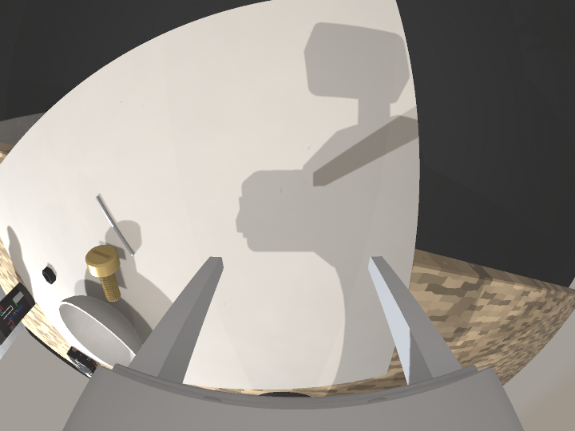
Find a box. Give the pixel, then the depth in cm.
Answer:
[82,361], 25.8 cm

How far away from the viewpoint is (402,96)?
11.1 cm

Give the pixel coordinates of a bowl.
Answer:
(97, 333)

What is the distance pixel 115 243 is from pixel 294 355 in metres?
0.199

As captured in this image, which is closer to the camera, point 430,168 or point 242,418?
point 242,418

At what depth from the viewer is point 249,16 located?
3.70 inches

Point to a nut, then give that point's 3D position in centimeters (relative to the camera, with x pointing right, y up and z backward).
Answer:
[49,275], at (-29.8, -7.5, -17.2)

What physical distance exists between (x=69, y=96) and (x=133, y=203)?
0.353 feet

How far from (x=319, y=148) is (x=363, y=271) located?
0.309 feet

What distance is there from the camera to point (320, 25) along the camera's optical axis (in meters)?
0.096

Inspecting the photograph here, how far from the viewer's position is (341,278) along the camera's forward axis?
6.41 inches

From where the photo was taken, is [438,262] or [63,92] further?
[63,92]

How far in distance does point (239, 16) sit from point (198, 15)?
0.952 meters

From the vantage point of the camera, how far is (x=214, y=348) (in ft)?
0.677

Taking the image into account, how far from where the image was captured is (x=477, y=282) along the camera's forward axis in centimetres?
17.0

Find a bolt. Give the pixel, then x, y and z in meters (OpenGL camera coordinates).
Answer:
[104, 266], at (-0.140, -0.039, -0.135)

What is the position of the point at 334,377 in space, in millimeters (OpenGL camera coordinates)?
(57, -198, -230)

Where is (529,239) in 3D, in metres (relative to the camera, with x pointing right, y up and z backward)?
(1.824, -0.183, -1.050)

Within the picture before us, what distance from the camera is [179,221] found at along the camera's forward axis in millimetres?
146

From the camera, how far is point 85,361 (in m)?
0.262

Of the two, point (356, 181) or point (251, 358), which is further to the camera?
point (251, 358)
